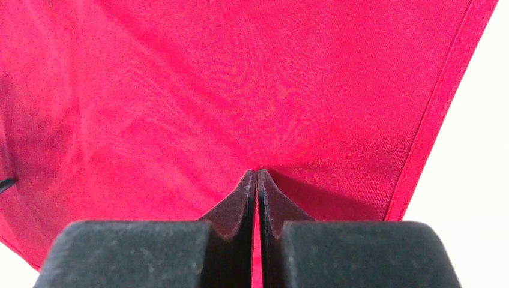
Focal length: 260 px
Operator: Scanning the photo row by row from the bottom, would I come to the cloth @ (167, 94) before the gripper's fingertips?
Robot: No.
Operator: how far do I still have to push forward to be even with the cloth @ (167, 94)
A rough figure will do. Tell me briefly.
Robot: Along the gripper's pointing direction, the cloth @ (167, 94) lies ahead of the fingertips by 5 cm.
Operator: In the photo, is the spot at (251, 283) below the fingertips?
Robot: Yes.
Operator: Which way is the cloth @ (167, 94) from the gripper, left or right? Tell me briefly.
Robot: In this image, the cloth @ (167, 94) sits on the gripper's left.
